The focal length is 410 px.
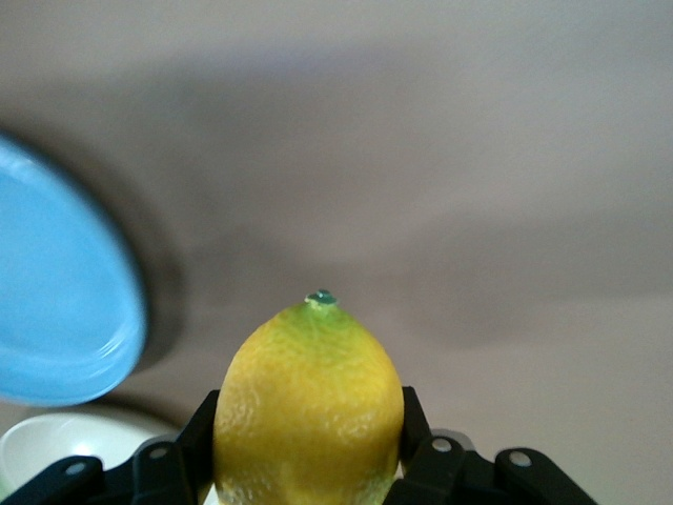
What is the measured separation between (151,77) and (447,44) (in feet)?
0.448

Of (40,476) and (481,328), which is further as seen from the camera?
(481,328)

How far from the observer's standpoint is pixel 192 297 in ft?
0.849

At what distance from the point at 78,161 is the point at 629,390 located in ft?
1.157

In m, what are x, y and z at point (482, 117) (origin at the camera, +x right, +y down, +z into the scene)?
(0.065, -0.062, 0.183)

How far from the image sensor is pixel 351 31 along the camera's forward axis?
172 mm

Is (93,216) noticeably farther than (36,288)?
No

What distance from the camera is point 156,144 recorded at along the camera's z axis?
20.9 centimetres

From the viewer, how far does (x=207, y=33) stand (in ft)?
0.588

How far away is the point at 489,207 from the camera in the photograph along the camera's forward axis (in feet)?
0.668

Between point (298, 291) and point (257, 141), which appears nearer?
point (257, 141)

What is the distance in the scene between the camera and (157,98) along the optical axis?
0.197 meters

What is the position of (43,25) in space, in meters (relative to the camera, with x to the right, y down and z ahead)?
(-0.136, -0.105, 0.186)

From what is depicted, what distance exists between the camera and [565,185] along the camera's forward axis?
0.193 m

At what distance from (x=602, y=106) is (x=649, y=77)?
0.019m

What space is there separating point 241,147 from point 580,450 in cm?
30.3

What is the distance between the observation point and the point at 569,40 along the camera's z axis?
0.537 feet

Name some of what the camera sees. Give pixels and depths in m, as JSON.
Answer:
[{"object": "blue plate", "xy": [58, 306], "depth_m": 0.267}, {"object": "lemon", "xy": [309, 405], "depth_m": 0.111}]
